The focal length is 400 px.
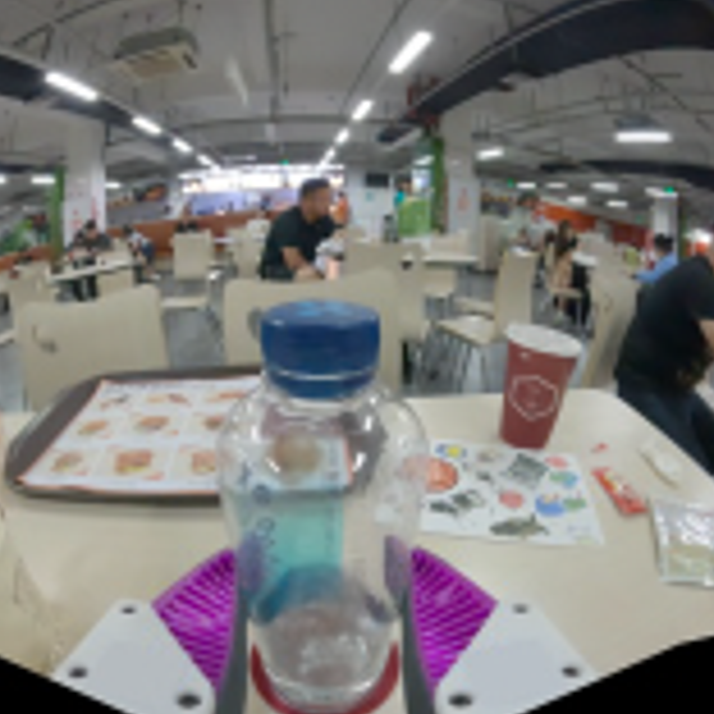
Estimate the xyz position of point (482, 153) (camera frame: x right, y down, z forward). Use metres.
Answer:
(2.525, -4.061, 6.881)

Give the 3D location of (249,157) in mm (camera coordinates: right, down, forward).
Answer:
(-2028, -3991, 7008)

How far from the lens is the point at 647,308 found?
101.2cm

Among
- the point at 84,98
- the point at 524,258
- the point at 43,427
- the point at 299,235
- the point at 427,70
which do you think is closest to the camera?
the point at 43,427

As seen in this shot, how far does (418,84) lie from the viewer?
5.290 m

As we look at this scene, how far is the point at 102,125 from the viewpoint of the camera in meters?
4.943

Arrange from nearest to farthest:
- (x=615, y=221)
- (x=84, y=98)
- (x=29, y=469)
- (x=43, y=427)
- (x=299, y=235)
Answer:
(x=29, y=469)
(x=43, y=427)
(x=299, y=235)
(x=84, y=98)
(x=615, y=221)

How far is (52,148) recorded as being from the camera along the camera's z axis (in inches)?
190.07

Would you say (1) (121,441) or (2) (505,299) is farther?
(2) (505,299)

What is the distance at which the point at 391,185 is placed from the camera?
24.395ft

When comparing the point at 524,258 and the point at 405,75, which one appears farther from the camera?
the point at 405,75

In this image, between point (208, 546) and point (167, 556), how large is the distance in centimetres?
3.4

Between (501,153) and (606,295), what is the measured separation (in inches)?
286.02

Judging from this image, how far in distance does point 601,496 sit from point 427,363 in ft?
8.706

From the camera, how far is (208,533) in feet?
0.922

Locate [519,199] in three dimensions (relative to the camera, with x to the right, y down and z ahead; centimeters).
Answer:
(322.1, -316.0, 698.7)

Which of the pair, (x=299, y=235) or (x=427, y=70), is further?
(x=427, y=70)

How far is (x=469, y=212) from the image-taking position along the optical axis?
21.142ft

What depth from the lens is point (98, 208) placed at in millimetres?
5474

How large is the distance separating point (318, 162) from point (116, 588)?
8233 mm

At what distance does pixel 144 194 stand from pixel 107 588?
830.3 cm

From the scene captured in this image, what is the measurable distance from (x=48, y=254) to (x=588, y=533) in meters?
7.618

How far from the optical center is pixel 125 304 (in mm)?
662
